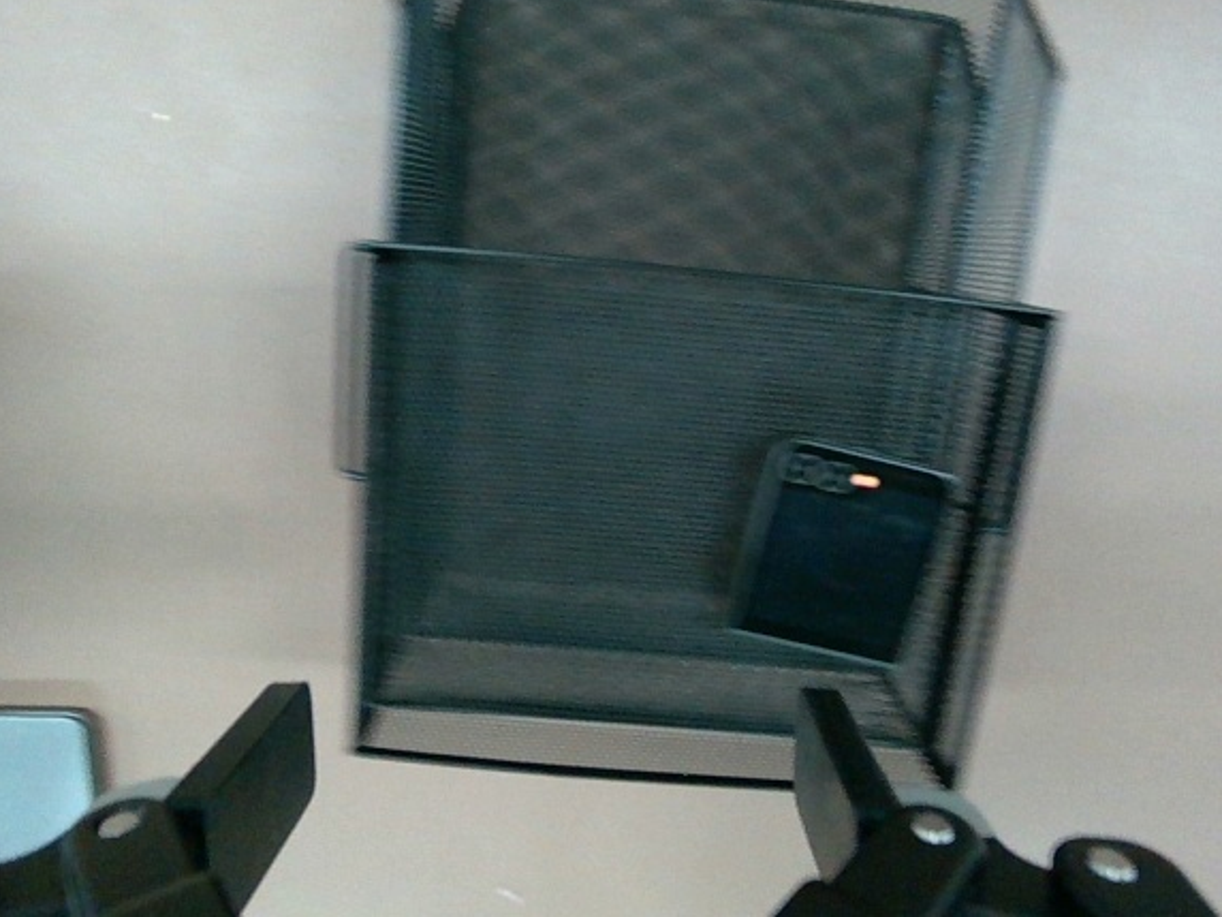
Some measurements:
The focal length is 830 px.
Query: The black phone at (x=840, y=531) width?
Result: ~7.3 cm
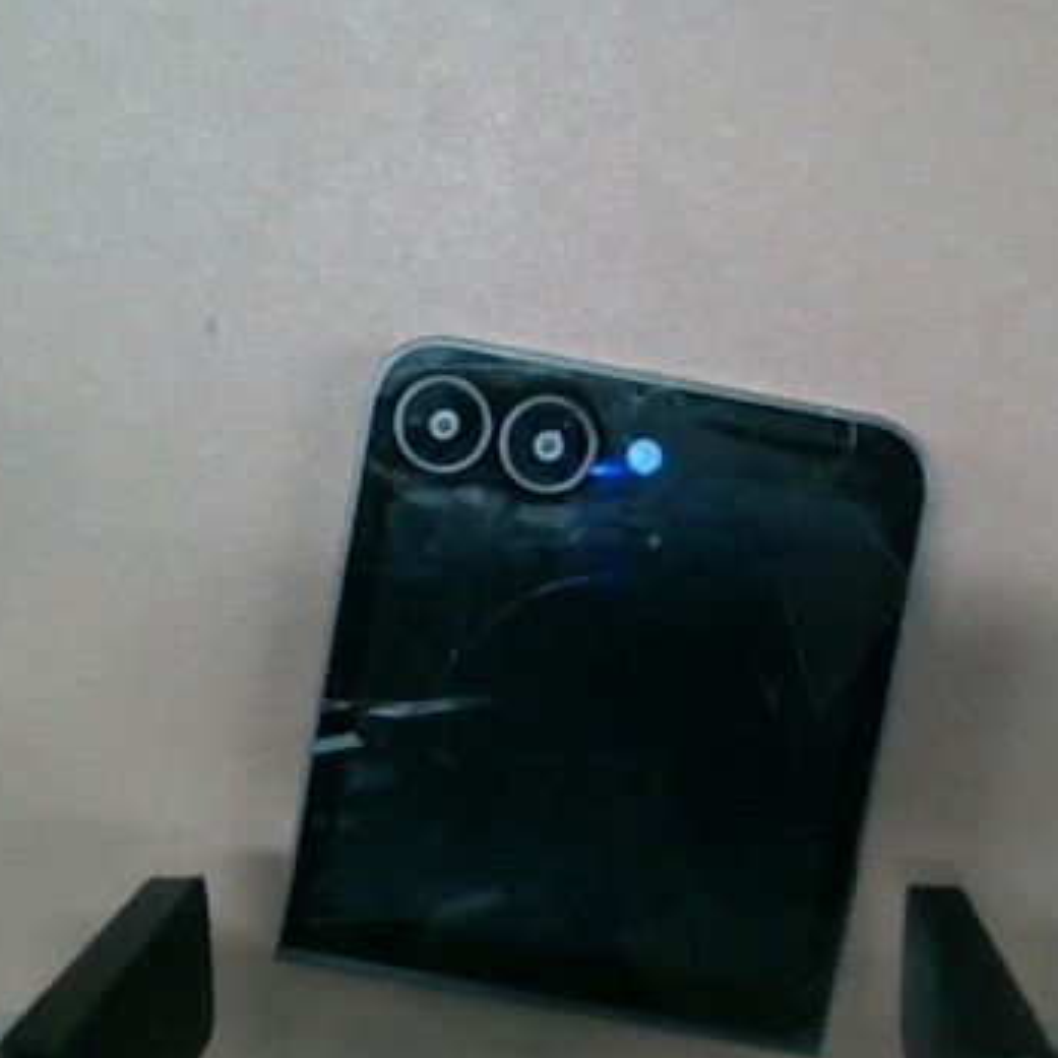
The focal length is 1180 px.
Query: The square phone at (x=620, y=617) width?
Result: ~7.3 cm
